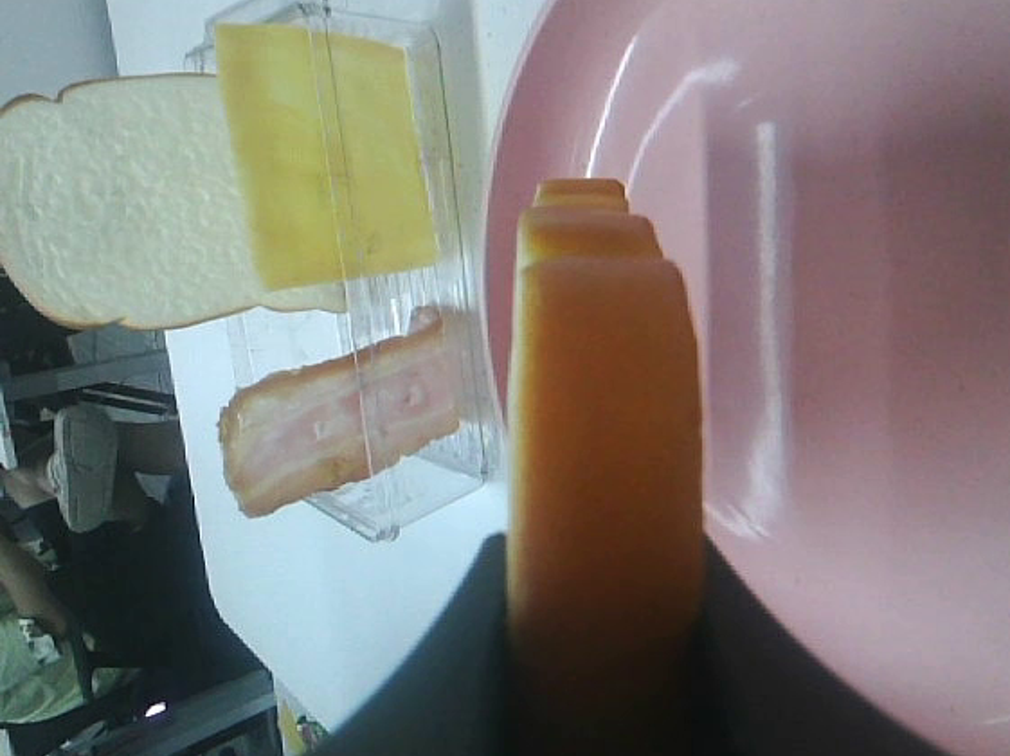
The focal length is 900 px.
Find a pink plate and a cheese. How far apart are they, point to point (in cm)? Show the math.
Pink plate: pixel (886, 159), depth ≈ 19.1 cm
Cheese: pixel (337, 198), depth ≈ 29.6 cm
Difference across the image ≈ 14.4 cm
Depth difference = 29.6 − 19.1 = 10.5 cm
Distance = √(difference across the image² + depth difference²) = √(14.4² + 10.5²) = 17.8 cm
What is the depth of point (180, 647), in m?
2.03
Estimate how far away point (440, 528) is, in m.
0.39
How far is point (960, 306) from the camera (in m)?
0.18
